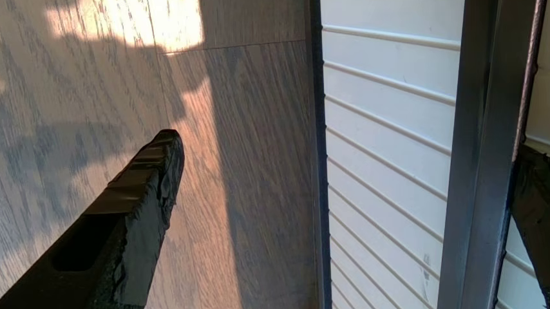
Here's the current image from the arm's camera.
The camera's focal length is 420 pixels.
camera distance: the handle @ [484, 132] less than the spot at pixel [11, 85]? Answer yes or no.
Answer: Yes
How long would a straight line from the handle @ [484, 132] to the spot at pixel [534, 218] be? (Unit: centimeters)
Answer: Approximately 3.1 cm.
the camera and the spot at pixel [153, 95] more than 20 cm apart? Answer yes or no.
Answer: Yes
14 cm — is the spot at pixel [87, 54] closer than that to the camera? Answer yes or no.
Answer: No
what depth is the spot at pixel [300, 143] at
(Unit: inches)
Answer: About 16.1 in.
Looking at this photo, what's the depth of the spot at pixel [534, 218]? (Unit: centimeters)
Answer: That's 10.4 cm.
